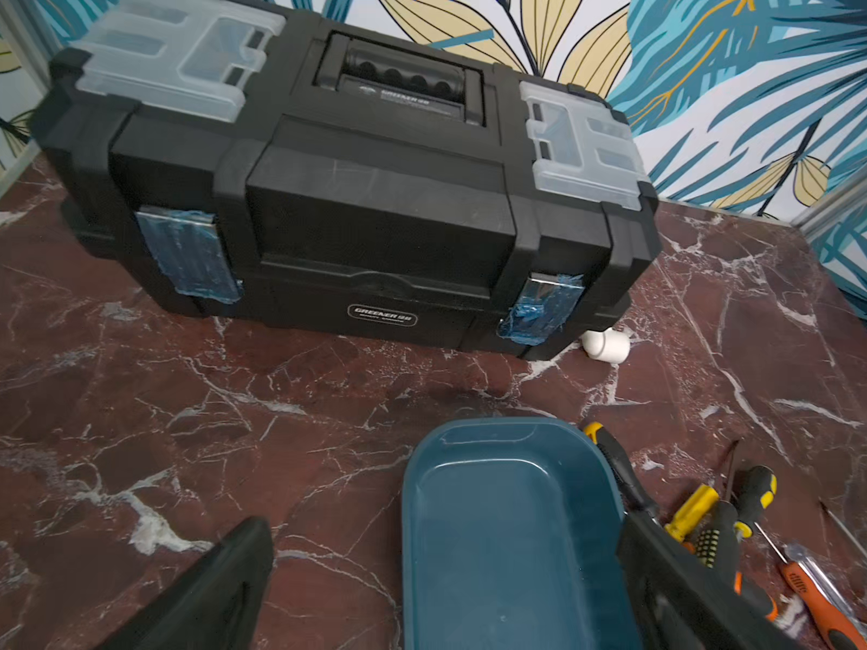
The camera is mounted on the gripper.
Q1. Left or right of the claw is the black toolbox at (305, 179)?
A1. left

Q2. From the fingertips, how far forward (along the gripper axis) is the black toolbox? Measure in cm. A rough figure will do. Number only.
A2. 17

